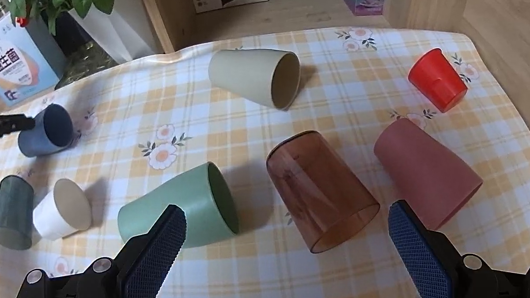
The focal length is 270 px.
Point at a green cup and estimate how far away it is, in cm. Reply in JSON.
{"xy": [201, 192], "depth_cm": 20.4}
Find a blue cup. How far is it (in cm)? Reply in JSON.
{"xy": [51, 134], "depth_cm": 30.4}
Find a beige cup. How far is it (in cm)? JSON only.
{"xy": [265, 76], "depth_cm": 29.3}
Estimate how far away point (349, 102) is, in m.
0.341
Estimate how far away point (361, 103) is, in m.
0.340
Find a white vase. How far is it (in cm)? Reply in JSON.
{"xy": [125, 34], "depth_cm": 37.8}
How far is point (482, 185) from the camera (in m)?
0.255
